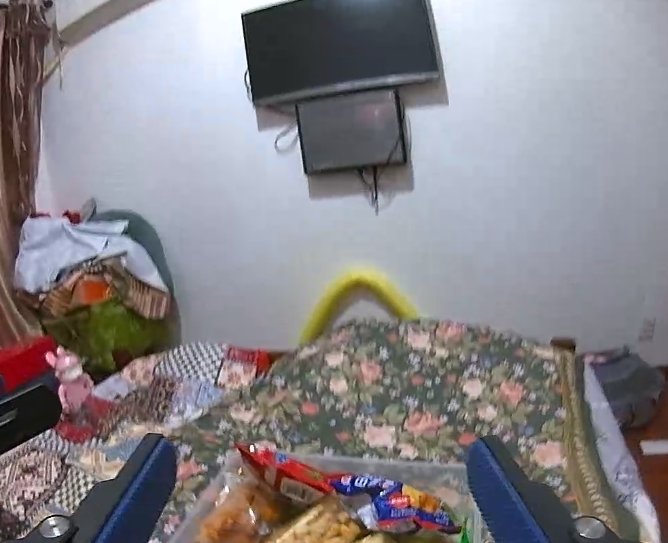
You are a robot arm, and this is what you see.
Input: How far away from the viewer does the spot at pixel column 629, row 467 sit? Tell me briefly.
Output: Estimated at 490 millimetres.
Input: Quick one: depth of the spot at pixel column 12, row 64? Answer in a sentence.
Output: The spot at pixel column 12, row 64 sits about 1515 millimetres away.
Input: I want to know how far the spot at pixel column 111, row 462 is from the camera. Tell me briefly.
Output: 737 millimetres, roughly.
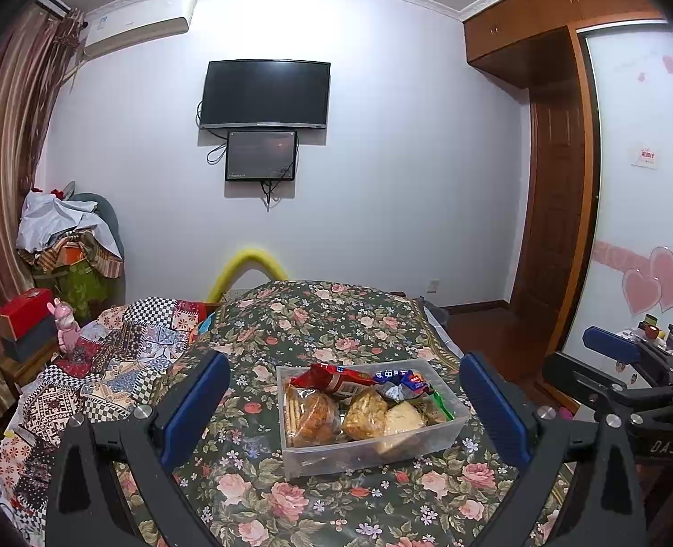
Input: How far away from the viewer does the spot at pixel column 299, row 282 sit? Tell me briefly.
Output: Estimated at 921 millimetres.
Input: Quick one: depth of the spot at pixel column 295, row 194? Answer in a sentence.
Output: The spot at pixel column 295, row 194 sits about 1567 millimetres away.
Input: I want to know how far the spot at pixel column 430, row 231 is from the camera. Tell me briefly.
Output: 1847 millimetres, roughly.
